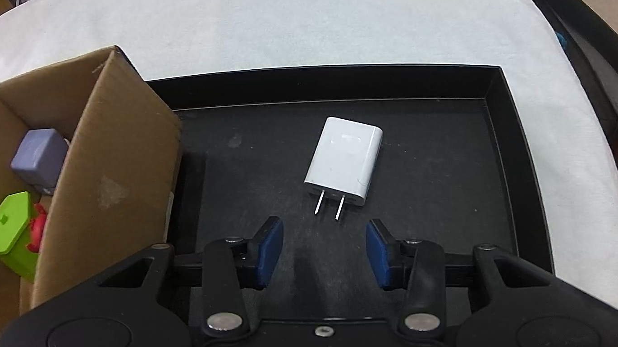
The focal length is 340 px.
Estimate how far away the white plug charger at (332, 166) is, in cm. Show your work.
Real size ≈ 3.6 cm
Opposite edges: (311, 160), (371, 177)
Size in the image = √((371 − 311)² + (177 − 160)²) = 62 px
Depth = focal length × real size ÷ size in the image = 340 × 3.6 ÷ 62 = 19.7 cm
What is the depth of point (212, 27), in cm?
30.7
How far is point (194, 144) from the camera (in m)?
0.230
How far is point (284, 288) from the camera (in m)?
0.176
